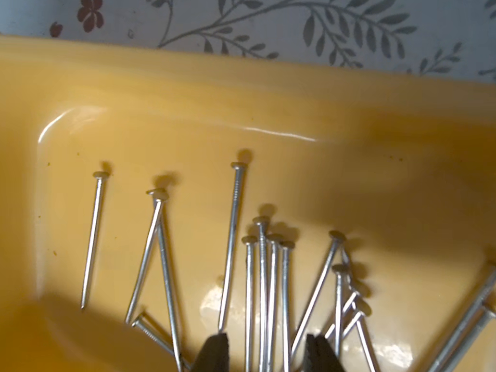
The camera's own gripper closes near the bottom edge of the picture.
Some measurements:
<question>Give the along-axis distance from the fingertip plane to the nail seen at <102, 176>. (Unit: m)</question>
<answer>0.073 m.</answer>
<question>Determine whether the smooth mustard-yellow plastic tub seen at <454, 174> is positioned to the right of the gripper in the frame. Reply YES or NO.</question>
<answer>YES.</answer>
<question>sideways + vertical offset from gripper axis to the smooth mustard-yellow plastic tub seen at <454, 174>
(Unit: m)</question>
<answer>Move 0.061 m to the right and 0.037 m up.</answer>
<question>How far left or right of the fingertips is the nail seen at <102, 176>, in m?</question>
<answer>Something like 0.081 m to the left.</answer>
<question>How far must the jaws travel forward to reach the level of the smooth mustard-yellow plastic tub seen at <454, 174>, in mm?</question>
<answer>Estimated 34 mm.</answer>
